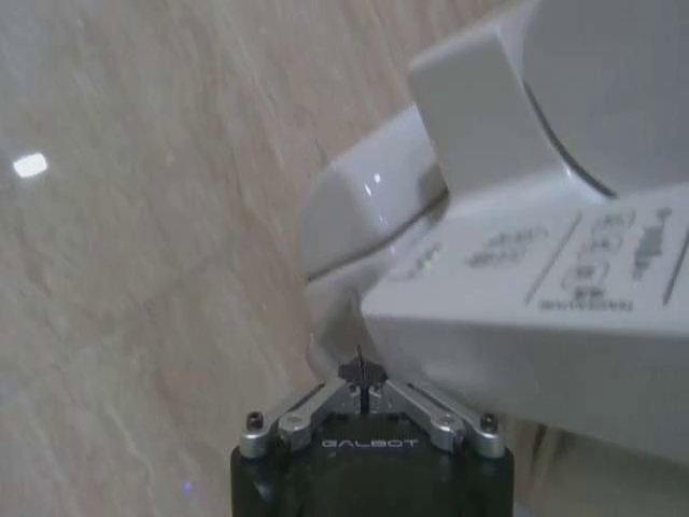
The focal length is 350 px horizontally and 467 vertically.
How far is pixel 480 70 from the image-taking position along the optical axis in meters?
0.170

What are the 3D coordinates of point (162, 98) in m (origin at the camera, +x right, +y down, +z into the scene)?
(-0.189, -0.127, 0.352)

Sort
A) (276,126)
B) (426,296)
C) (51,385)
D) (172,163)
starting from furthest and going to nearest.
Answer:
1. (276,126)
2. (172,163)
3. (51,385)
4. (426,296)

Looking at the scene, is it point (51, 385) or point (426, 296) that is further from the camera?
point (51, 385)

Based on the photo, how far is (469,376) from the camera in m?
0.143

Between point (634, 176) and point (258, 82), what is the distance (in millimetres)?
376

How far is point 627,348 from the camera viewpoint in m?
0.097

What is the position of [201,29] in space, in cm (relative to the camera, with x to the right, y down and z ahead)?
(-16.5, -19.9, 38.9)

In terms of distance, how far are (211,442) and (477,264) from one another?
26.4 centimetres

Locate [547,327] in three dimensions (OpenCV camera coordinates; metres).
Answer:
(0.064, 0.015, 0.112)

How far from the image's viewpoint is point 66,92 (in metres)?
0.313

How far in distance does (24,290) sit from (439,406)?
320 mm

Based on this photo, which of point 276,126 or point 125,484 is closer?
point 125,484

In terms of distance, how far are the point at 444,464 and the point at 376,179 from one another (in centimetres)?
15.9

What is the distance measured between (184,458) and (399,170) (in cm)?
25.3

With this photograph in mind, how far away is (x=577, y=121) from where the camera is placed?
0.481 ft

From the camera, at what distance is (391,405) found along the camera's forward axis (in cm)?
14.9

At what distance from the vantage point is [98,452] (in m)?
0.272

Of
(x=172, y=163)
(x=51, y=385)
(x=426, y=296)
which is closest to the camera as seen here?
(x=426, y=296)

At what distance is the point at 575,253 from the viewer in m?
0.129

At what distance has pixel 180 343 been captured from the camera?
31.4 centimetres

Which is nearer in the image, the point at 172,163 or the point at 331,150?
the point at 172,163

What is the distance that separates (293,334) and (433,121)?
9.00 inches
